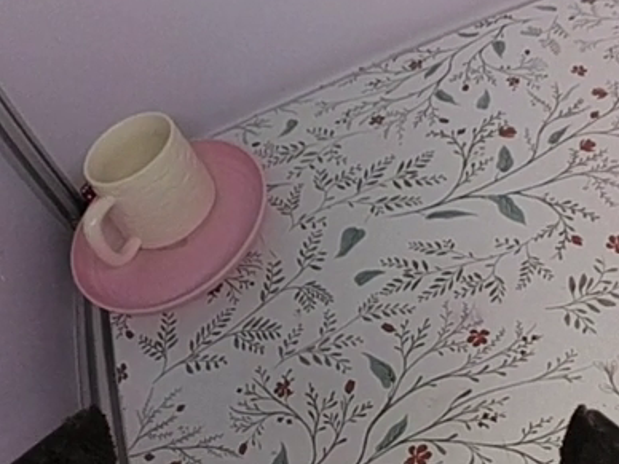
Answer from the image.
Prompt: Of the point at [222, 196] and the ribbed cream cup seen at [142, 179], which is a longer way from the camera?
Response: point at [222, 196]

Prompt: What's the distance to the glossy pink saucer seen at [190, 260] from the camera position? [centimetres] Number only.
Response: 46.5

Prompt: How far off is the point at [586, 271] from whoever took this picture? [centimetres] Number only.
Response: 35.5

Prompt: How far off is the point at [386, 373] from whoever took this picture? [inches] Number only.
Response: 14.1

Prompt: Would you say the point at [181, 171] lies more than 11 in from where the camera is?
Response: Yes.

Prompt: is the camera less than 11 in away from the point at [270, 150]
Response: No.

